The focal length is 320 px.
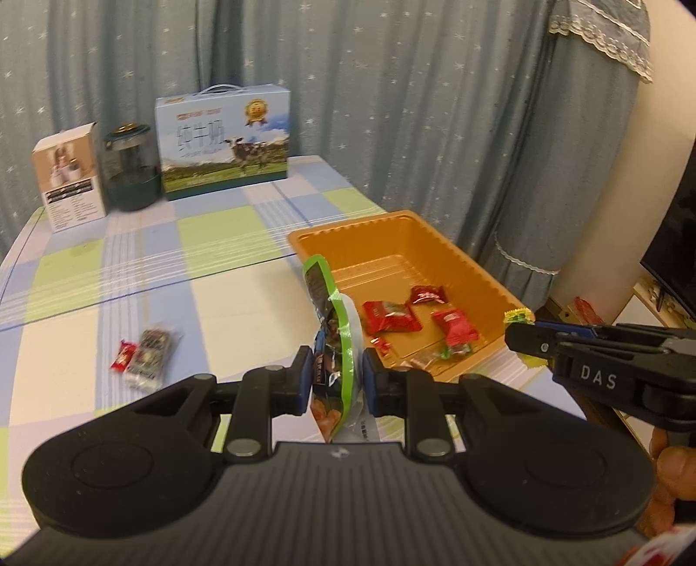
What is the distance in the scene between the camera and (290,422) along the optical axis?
294 mm

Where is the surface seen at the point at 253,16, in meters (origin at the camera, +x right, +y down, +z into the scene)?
(-0.200, -0.608, 0.563)

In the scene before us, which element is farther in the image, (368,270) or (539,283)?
(539,283)

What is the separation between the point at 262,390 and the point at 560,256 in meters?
1.485

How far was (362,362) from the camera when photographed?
12.8 centimetres

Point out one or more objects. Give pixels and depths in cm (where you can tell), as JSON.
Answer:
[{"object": "checked tablecloth", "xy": [209, 244], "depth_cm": 49.5}, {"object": "star-print curtain", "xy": [392, 87], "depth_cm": 91.7}, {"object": "clear-wrapped snack bar", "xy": [150, 353]}, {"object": "small white box", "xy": [70, 176], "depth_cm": 44.4}, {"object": "orange plastic tray", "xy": [426, 250], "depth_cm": 47.7}, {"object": "small red candy", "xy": [123, 355], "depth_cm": 30.0}]

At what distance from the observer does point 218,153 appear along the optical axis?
23.26 inches

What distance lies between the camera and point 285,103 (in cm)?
59.4

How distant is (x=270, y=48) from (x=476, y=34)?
0.733m

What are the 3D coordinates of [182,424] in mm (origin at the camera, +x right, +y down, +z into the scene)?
(-37, 36, 66)

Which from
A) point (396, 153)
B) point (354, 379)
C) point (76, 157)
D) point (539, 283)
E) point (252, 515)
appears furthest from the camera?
point (539, 283)

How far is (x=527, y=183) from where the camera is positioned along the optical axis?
1.117 m

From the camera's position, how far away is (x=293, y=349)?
36.5 centimetres

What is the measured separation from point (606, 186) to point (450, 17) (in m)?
1.001

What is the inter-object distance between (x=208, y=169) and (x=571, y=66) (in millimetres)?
1200

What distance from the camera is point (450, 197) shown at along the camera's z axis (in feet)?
4.043

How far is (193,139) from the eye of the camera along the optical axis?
0.548 m
